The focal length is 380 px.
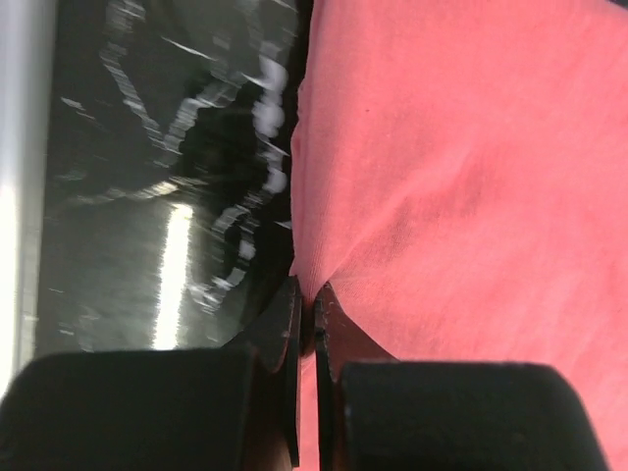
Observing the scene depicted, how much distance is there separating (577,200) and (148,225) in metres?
0.208

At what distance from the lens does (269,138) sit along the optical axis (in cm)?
16.0

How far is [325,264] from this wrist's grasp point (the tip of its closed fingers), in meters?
0.011

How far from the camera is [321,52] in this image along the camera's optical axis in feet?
0.481

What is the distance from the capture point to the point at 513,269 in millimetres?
197

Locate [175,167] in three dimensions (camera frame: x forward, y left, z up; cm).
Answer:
(15.6, 5.7, 2.9)

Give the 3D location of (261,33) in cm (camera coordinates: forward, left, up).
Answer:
(15.0, 2.1, 8.1)

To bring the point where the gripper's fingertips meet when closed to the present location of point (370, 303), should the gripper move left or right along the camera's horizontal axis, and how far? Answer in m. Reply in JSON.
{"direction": "right", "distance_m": 0.027}

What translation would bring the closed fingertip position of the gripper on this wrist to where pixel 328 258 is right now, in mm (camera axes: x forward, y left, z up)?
(5, -7, 11)

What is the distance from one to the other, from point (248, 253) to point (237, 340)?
0.088 meters

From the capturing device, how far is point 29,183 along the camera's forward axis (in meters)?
0.147

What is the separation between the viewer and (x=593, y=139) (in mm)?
186

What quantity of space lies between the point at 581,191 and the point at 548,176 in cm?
2.3

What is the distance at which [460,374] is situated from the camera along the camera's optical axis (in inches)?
1.32

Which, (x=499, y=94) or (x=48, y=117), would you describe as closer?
(x=48, y=117)

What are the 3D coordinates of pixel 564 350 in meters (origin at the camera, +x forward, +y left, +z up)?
(0.219, -0.144, -0.065)

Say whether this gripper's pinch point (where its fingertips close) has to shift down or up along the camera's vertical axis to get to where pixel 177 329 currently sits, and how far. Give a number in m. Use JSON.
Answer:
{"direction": "down", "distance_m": 0.022}

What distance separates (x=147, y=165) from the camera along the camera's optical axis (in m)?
0.153

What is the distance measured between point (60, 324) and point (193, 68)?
4.76 inches

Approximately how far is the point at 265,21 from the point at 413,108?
0.230ft

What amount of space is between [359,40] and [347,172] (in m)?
0.051

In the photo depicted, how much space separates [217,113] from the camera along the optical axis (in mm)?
154

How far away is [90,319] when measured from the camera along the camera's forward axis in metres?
0.164

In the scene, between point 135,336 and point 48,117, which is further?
point 135,336
